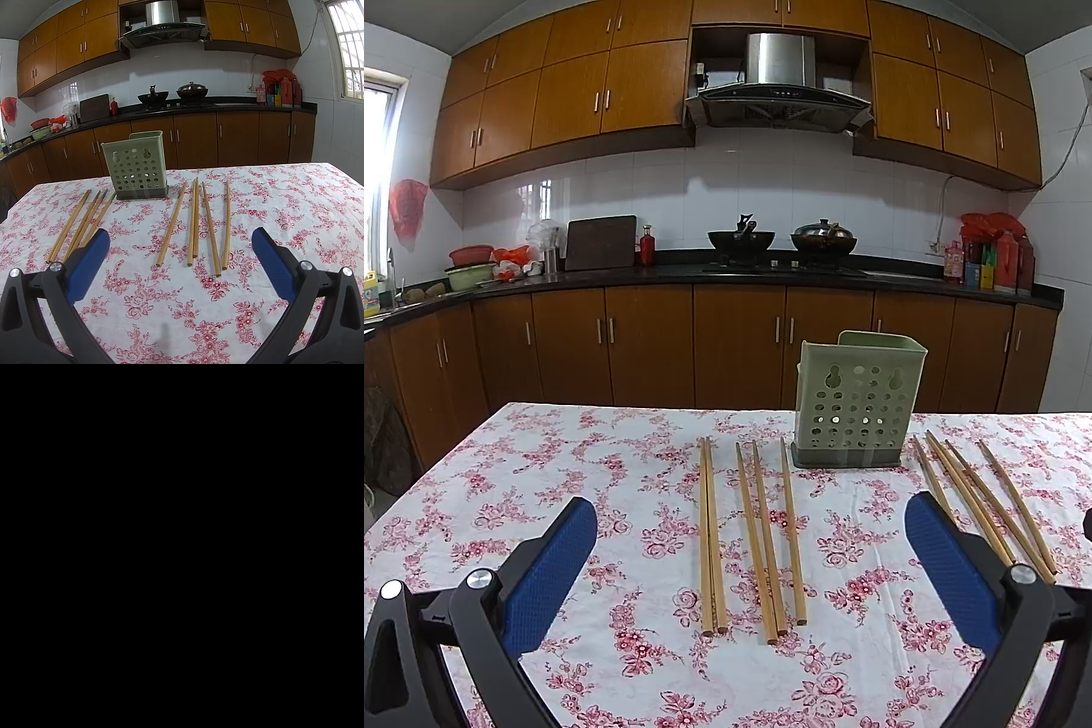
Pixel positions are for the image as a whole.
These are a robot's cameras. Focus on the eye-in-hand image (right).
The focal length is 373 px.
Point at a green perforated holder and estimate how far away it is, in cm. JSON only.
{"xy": [853, 404], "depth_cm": 37.5}
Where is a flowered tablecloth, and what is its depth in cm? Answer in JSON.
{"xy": [608, 483], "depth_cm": 35.9}
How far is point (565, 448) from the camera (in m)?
0.412
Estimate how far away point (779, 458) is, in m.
0.420
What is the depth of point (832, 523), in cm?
31.5
